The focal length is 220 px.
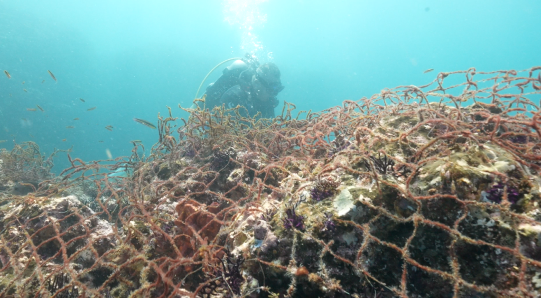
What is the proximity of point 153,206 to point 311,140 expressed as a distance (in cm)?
288

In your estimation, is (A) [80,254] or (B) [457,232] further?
(A) [80,254]

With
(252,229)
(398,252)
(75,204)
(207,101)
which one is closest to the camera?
(398,252)

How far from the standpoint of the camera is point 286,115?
599 cm

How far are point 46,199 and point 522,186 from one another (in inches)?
236

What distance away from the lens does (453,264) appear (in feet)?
4.56

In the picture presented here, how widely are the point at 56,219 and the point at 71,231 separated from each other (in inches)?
14.0

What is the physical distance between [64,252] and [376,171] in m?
3.20

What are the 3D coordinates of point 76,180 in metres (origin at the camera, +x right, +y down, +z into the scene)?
(-4.67, 0.76, 5.19)

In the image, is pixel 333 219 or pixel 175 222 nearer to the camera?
pixel 333 219

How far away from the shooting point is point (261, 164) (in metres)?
3.87

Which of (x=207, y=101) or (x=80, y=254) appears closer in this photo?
(x=80, y=254)

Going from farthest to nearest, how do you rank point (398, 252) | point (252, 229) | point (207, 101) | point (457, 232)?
1. point (207, 101)
2. point (252, 229)
3. point (398, 252)
4. point (457, 232)

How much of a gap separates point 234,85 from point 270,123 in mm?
7012

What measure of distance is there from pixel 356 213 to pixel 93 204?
6.89m

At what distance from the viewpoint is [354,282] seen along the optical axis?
1771 millimetres

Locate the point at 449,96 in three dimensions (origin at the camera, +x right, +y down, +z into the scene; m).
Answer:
(2.66, -0.78, 3.21)

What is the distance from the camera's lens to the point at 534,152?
2135 mm

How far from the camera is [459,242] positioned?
1.60 meters

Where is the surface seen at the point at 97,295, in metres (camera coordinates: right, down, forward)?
(-1.57, 1.33, 1.96)

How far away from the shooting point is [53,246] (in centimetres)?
330

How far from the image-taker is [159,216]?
126 inches

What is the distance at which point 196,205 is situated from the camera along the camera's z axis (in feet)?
10.5
